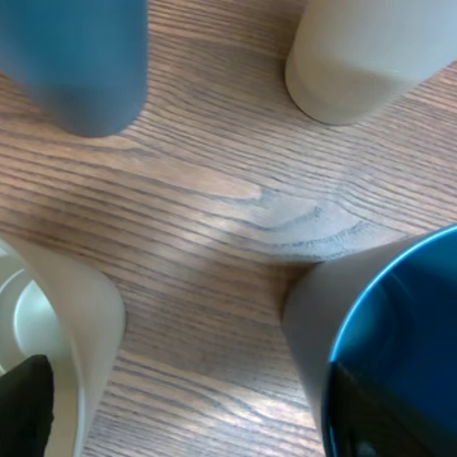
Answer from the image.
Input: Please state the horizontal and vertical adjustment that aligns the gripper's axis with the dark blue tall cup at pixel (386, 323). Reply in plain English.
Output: Go 106 mm to the right and 73 mm down.
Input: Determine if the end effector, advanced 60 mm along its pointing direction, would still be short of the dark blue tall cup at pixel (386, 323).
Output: yep
